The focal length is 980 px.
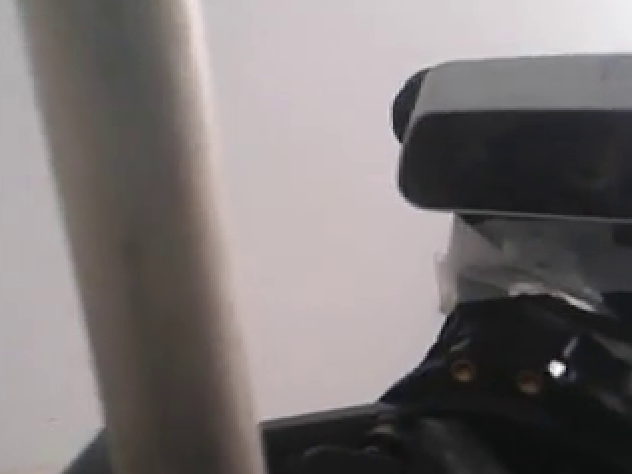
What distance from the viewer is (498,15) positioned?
818 mm

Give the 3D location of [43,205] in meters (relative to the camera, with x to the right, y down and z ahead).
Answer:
(-0.186, -0.021, 0.670)

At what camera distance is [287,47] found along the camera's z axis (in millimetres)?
721

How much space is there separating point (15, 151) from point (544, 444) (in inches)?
21.35

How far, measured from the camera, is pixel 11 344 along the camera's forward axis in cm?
69.5

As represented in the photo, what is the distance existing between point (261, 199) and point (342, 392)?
0.245 meters

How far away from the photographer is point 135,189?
2.86 inches

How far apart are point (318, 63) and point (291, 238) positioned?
150 millimetres

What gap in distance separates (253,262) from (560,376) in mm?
630

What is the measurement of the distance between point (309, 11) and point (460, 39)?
0.150 metres

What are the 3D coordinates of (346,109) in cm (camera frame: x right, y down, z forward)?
(2.4, -10.1, 77.9)

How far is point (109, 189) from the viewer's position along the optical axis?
73mm

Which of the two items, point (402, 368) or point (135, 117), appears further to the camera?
point (402, 368)

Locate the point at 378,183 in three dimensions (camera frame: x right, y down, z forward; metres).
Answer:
(0.053, -0.045, 0.836)

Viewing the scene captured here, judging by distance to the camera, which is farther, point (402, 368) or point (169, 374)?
point (402, 368)

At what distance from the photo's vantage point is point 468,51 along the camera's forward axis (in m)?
0.817

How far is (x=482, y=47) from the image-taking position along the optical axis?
825 millimetres

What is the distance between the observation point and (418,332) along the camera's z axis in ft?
3.165

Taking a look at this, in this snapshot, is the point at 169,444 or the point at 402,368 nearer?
the point at 169,444

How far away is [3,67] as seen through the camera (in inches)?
24.26
